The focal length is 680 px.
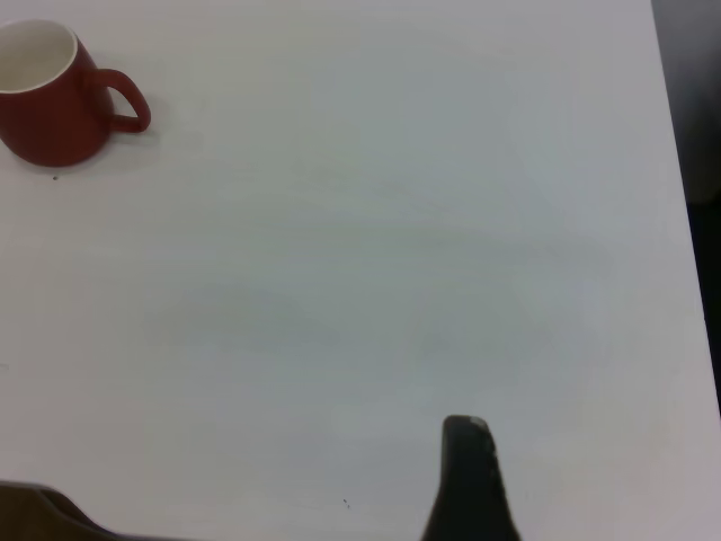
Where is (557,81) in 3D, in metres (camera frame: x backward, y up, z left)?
(-0.631, 0.178, -0.185)

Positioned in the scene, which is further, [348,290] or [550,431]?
[348,290]

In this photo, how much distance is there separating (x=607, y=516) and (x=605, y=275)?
0.594 ft

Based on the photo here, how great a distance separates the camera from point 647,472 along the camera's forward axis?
0.461m

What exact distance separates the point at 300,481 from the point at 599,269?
279mm

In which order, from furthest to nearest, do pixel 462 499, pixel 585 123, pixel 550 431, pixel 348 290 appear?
pixel 585 123, pixel 348 290, pixel 550 431, pixel 462 499

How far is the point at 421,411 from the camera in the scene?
0.480 m

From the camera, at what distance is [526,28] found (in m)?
0.663

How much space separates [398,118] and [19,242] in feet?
1.077

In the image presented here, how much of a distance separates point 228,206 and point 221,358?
13.3 cm

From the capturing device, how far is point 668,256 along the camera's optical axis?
0.543 metres

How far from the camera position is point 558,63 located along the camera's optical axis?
64.2 cm

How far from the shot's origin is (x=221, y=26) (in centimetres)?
66.0

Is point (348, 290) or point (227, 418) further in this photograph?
point (348, 290)

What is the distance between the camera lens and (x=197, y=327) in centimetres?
50.9

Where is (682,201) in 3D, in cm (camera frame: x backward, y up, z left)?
(-56.8, 6.2, -26.9)

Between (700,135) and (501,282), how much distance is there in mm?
639

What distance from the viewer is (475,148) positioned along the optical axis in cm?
59.3

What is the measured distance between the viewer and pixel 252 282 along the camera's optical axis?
0.527 metres

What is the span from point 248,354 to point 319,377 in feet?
0.180

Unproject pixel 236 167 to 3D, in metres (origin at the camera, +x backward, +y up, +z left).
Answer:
(-0.580, 0.092, 0.100)

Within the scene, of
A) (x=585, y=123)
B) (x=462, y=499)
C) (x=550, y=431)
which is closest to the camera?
(x=462, y=499)

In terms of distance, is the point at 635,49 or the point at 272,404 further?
the point at 635,49
